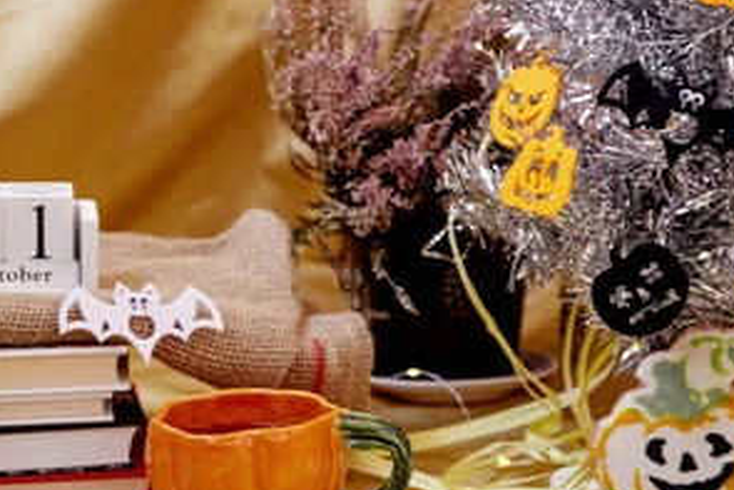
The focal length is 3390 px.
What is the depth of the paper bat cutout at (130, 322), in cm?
217.7
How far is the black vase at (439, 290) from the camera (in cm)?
245.0
